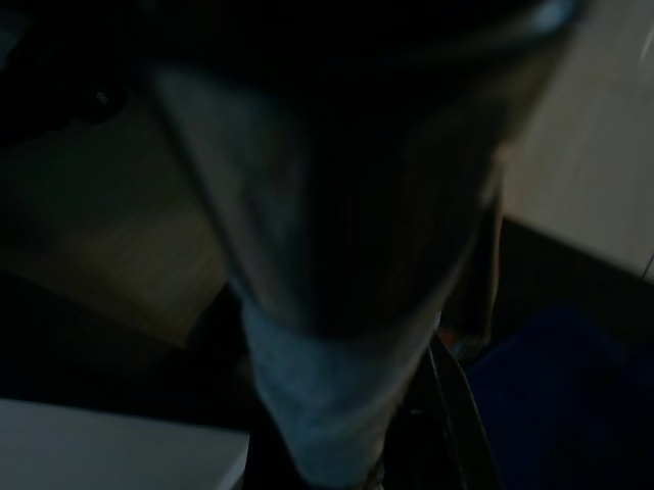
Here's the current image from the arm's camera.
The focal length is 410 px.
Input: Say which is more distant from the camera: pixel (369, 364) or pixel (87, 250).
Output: pixel (87, 250)
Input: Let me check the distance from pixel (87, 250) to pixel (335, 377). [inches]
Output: 38.4 in
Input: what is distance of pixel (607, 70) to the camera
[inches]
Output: 31.9 in
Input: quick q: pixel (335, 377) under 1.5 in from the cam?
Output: no
